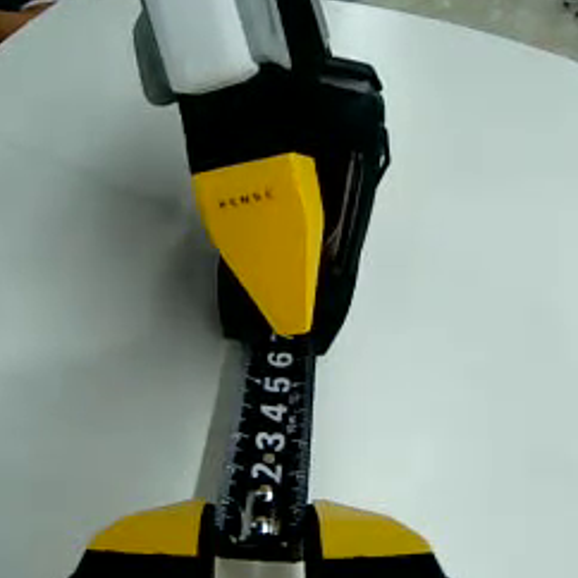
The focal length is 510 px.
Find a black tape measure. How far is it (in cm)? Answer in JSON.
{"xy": [261, 509], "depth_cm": 11.8}
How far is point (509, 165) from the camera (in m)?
0.285
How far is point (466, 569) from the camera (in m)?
0.129
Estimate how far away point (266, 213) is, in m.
0.125
